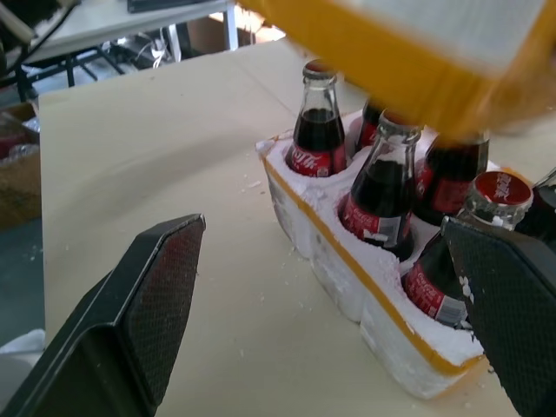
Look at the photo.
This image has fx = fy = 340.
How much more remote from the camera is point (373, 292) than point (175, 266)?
156mm
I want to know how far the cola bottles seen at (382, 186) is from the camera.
241mm
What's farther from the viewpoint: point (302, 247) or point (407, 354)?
point (302, 247)
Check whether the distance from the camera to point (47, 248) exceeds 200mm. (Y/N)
Y
